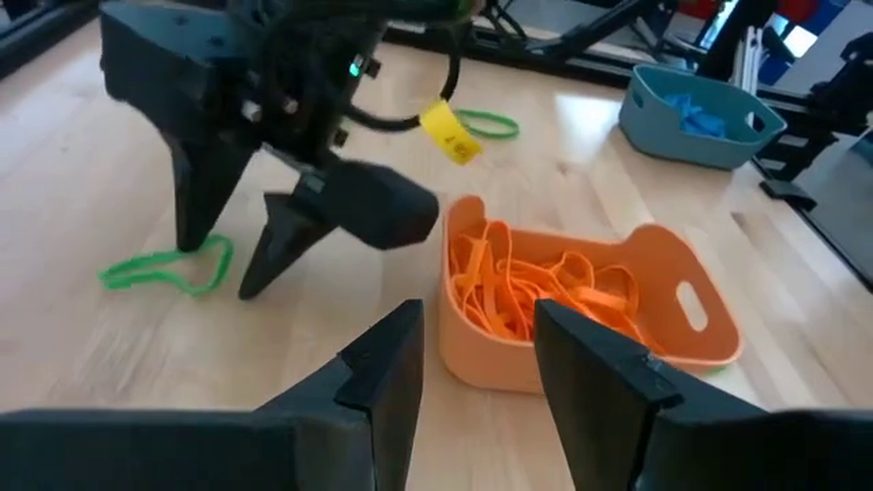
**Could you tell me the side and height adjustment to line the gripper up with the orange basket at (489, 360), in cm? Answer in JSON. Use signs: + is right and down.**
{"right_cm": 1.2, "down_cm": 6.3}

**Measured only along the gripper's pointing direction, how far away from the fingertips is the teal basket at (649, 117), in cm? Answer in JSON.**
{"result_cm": 36.9}

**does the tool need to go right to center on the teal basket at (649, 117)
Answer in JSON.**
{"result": true}

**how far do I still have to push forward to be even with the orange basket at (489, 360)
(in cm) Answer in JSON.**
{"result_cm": 7.9}

